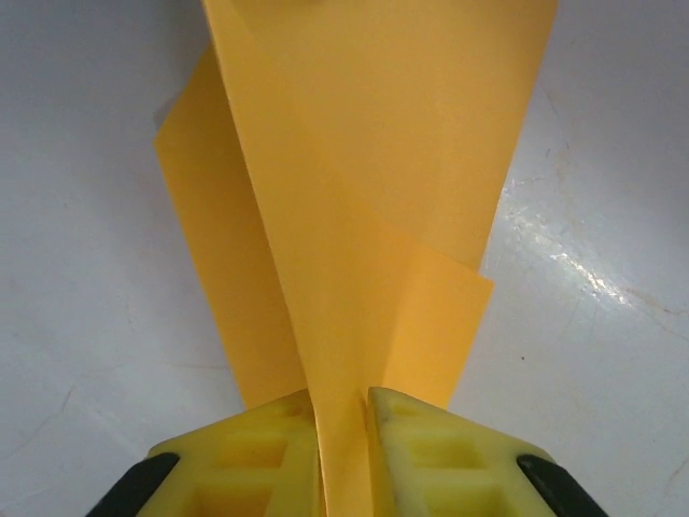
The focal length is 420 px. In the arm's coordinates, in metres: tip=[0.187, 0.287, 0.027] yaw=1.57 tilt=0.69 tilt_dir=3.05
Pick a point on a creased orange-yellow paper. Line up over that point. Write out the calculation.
Creased orange-yellow paper: at (377, 112)
Where the gripper would land: (348, 409)
Offset right in the picture: about 0.009 m
Offset up in the picture: about 0.080 m
Picture right, in the arm's axes = (cos(yaw), sin(yaw)) = (cos(1.57), sin(1.57)) = (0.001, 1.000)
Picture up, in the arm's axes = (-sin(yaw), cos(yaw)) = (-1.000, 0.001)
Move = offset right * picture right + offset up * picture up = 0.009 * (0.001, 1.000) + 0.080 * (-1.000, 0.001) = (-0.080, 0.009) m
New position = tip + move = (0.187, 0.287) + (-0.080, 0.009) = (0.107, 0.296) m
Length of the move = sqrt((-0.080)^2 + 0.009^2) = 0.081 m
Lined up before the move (within 0.02 m)? 0.081 >= 0.02, so no
